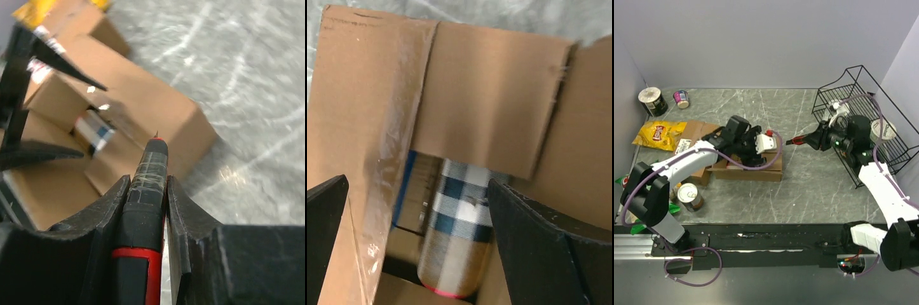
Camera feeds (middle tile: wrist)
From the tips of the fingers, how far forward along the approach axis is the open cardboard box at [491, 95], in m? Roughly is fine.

0.04 m

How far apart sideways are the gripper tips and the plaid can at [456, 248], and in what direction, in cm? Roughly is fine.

3 cm right

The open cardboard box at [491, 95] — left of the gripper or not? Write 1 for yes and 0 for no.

0

